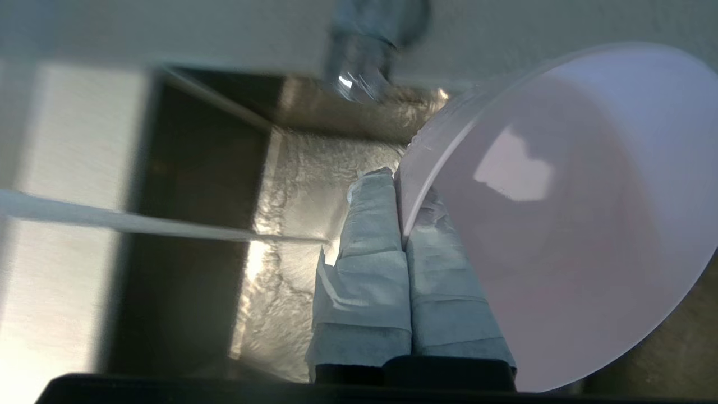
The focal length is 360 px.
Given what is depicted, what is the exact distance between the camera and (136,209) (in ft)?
1.25

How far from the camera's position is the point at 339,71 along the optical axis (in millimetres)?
235

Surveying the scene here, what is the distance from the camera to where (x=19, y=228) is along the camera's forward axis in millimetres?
405

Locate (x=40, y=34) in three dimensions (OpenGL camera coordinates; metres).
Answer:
(-0.358, 0.187, -0.402)

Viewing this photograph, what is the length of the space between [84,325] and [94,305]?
0.080ft

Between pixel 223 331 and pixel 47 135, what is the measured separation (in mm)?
339

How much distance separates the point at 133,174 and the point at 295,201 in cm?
23.2

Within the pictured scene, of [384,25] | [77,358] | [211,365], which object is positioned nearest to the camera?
[384,25]

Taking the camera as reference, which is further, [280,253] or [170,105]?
[280,253]

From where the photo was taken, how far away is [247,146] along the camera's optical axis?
1.728 ft

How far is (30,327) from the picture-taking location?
393 millimetres

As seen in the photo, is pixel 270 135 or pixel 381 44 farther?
pixel 270 135

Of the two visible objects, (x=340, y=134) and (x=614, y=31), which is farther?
(x=340, y=134)

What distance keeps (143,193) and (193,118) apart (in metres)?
0.10

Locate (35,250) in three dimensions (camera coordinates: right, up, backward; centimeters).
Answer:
(-35.9, -5.3, -39.7)

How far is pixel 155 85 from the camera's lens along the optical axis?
14.78 inches

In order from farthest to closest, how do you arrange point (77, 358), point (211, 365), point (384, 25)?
point (211, 365)
point (77, 358)
point (384, 25)

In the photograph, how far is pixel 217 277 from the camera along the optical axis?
52.0cm

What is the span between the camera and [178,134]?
1.357 ft

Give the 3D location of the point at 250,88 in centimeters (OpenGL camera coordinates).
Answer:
(-12.3, 12.6, -40.4)

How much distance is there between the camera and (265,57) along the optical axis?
32.6 cm

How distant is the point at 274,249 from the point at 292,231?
44 millimetres

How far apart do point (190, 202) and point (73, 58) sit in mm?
197
